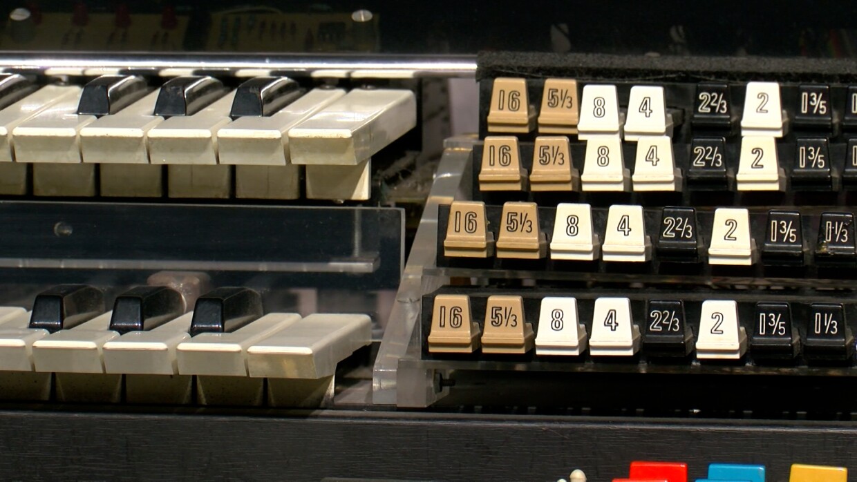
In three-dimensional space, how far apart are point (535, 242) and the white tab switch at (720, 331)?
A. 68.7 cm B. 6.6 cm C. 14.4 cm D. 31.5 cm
B. 6.6 cm
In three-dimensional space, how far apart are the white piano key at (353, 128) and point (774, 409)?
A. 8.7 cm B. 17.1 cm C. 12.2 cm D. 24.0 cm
B. 17.1 cm
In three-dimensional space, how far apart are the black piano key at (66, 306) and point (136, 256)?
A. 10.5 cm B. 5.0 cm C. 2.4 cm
B. 5.0 cm
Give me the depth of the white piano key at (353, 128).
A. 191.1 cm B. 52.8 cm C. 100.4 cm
B. 52.8 cm
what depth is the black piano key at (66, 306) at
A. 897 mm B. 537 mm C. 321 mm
B. 537 mm
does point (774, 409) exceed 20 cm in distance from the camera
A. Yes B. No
A. Yes
